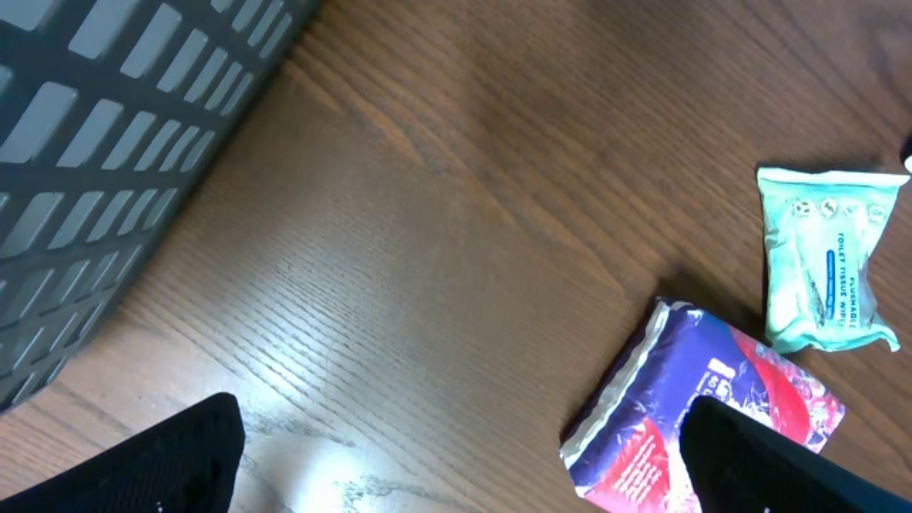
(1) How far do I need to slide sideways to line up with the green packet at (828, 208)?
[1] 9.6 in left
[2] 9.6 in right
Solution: 2
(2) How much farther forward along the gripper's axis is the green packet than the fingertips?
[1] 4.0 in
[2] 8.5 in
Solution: 2
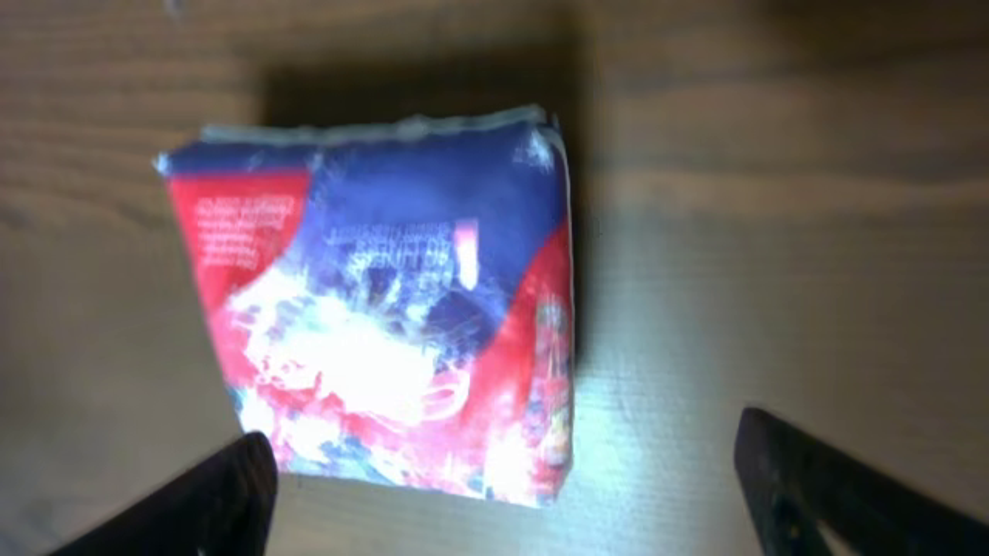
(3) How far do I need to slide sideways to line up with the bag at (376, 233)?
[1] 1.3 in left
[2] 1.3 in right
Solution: 1
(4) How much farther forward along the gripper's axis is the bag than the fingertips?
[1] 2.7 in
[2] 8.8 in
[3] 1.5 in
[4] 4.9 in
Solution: 1
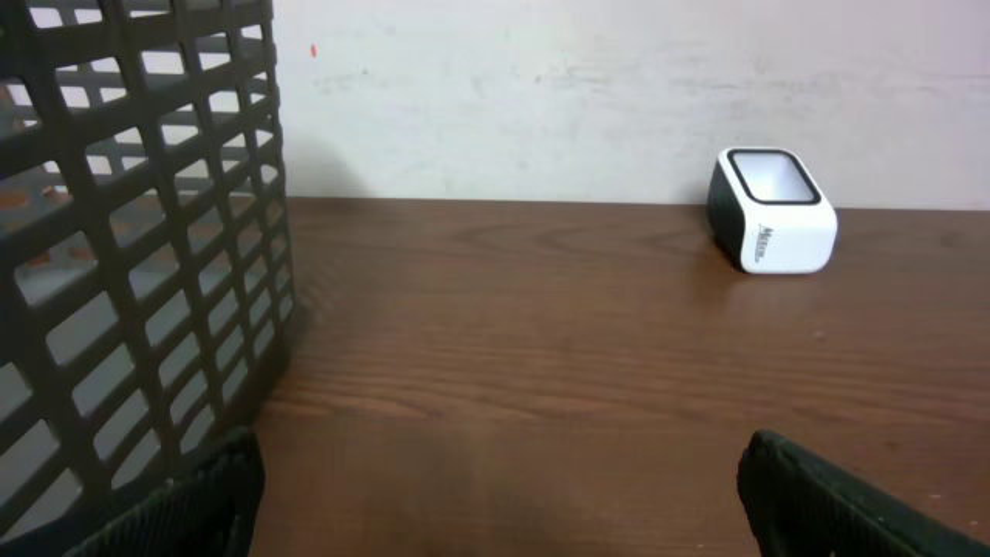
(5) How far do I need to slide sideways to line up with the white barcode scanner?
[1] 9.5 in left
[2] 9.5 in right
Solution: 2
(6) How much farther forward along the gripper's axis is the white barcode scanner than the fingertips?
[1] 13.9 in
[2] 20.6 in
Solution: 1
